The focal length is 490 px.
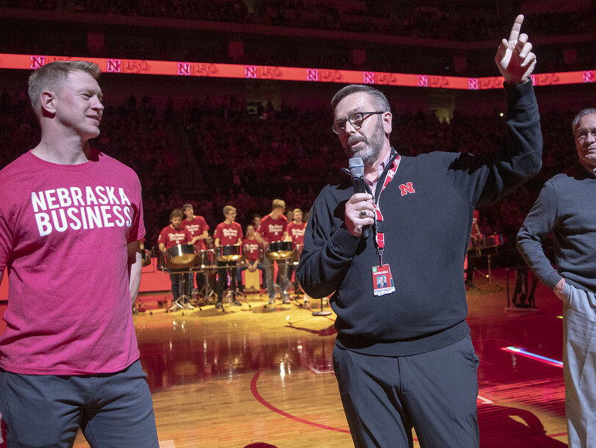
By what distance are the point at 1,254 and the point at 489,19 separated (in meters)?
25.9

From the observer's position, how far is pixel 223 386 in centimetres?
478

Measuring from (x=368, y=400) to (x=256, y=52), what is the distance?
21.4 m

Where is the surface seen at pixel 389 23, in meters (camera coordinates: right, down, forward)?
(4.25, -9.26, 22.68)

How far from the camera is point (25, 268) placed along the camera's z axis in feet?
5.66

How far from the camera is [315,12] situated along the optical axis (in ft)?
73.9

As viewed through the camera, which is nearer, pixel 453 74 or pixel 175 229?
pixel 175 229

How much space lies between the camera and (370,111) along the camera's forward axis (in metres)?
1.86

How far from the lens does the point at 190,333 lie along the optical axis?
7325 mm

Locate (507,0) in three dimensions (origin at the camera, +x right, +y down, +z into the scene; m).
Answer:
(10.18, -10.85, 23.78)

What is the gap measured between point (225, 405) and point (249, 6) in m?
21.0

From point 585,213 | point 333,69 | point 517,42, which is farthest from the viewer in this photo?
point 333,69

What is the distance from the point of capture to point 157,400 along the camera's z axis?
14.4 feet

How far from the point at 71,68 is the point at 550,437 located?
359 centimetres

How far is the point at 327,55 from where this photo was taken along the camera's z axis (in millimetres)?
22464

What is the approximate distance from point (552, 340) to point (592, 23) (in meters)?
22.2

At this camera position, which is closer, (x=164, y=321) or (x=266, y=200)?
(x=164, y=321)

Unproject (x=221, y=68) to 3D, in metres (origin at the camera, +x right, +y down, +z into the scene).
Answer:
(-3.01, -6.12, 19.45)

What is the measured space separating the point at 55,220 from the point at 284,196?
573 inches

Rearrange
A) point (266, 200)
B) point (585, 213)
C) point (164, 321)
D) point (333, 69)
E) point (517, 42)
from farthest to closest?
1. point (333, 69)
2. point (266, 200)
3. point (164, 321)
4. point (585, 213)
5. point (517, 42)

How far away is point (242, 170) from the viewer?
1680 centimetres

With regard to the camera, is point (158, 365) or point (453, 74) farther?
point (453, 74)

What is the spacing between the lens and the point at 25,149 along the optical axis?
51.1 ft
